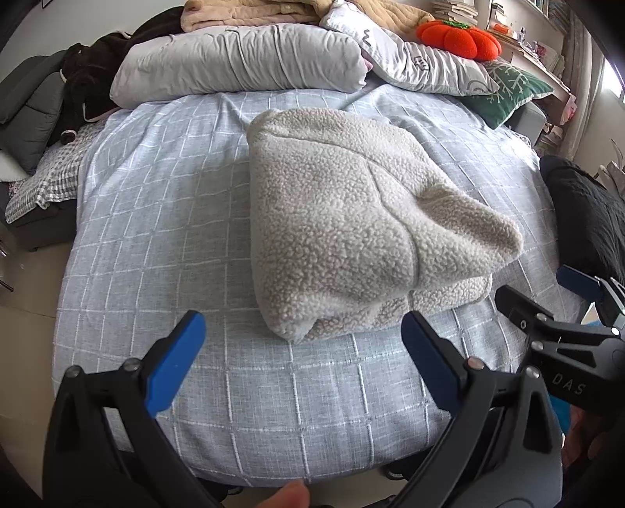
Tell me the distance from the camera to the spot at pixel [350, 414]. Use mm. approx. 203 millimetres
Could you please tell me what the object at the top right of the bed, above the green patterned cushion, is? It is an orange, pumpkin-shaped cushion.
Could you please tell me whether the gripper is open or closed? It is open.
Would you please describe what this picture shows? A folded cream fleece item lies on a bed with a grey-blue checked cover, with pillows and cushions at the far end and black gripper jaws with blue pads in the foreground.
